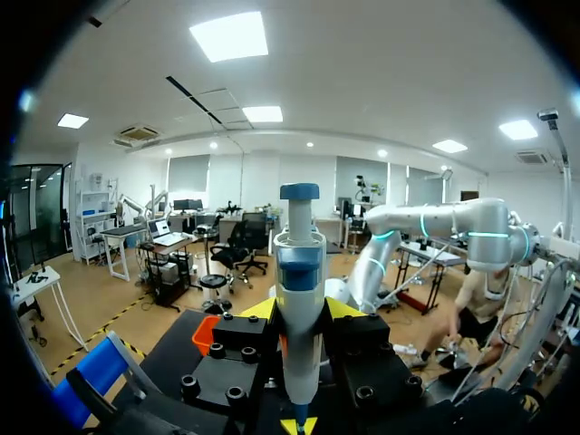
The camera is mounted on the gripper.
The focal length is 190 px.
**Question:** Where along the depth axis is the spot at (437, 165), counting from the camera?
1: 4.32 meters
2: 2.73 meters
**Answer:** 1

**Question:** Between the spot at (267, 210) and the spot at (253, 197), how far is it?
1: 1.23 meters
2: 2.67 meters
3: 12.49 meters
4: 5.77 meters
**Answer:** 1

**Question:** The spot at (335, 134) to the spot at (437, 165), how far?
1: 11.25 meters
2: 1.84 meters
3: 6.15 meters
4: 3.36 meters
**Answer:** 4

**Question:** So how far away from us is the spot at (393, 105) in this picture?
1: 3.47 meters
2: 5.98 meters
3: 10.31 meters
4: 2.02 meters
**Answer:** 4

